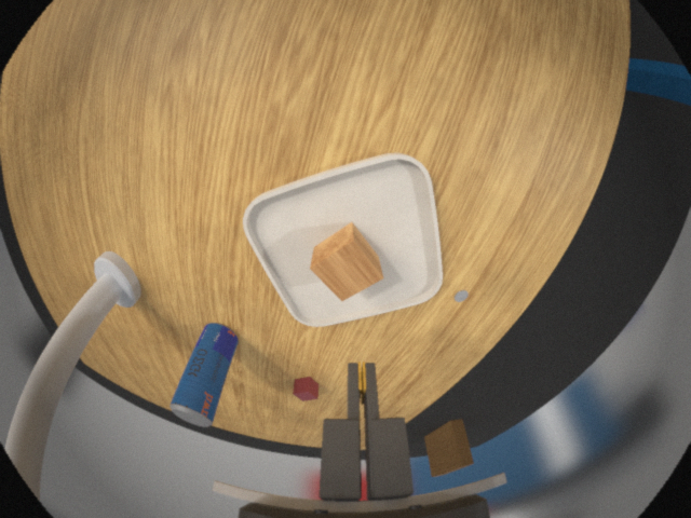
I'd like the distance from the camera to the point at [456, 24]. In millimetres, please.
approximately 117 millimetres
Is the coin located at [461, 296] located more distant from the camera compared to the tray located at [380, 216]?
yes
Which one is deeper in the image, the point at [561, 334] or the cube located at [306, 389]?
the point at [561, 334]
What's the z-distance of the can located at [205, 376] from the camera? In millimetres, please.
approximately 220 millimetres
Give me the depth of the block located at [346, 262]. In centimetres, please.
approximately 19.4 centimetres
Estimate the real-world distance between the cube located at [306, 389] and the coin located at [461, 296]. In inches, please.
approximately 10.4 inches
